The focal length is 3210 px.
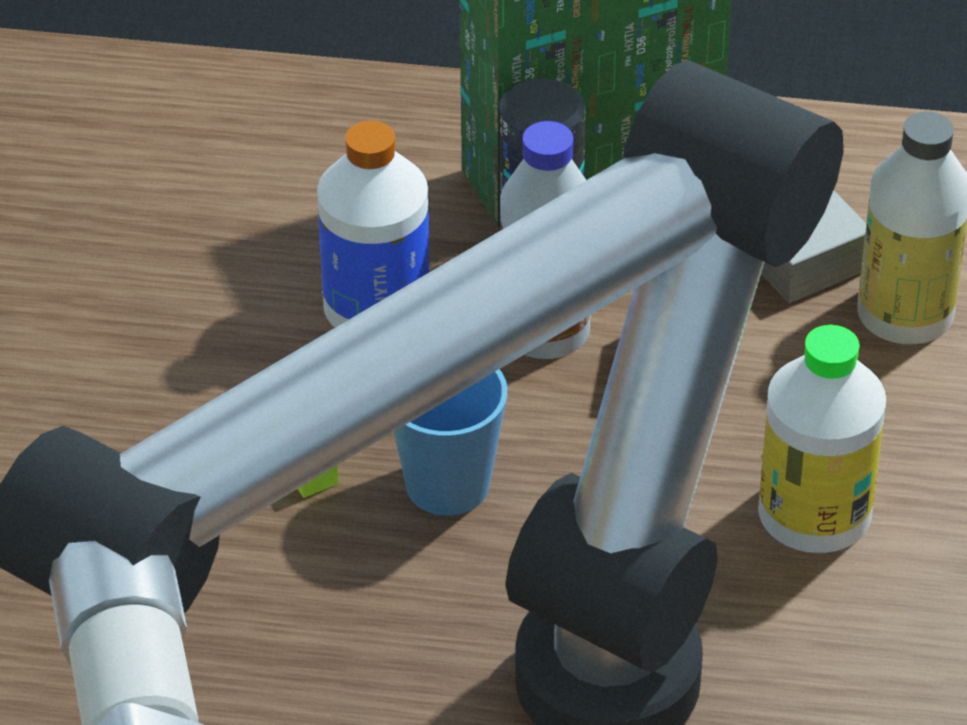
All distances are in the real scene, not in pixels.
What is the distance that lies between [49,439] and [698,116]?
366 millimetres

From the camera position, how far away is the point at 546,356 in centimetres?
200.8

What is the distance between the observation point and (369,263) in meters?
1.973

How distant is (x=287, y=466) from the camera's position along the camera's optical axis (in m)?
1.605

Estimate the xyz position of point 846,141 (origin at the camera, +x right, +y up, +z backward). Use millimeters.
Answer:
(244, 149, -2153)

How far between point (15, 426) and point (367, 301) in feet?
0.755

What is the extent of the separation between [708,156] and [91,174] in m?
0.631

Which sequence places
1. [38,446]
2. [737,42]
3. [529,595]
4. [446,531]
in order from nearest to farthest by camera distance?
1. [38,446]
2. [529,595]
3. [446,531]
4. [737,42]

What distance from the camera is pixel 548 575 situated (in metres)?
1.731

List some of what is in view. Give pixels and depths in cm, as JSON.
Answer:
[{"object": "cup", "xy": [453, 448], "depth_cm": 186.3}]

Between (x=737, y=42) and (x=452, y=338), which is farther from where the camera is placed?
(x=737, y=42)

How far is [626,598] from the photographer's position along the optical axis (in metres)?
1.711

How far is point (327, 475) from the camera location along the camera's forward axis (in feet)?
6.316

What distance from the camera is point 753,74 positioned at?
3269mm

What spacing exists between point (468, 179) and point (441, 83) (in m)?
0.102

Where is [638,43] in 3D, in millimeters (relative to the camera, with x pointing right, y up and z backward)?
(98, 202, -2033)

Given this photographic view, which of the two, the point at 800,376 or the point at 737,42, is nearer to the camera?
the point at 800,376

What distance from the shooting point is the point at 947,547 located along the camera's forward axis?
1.898m
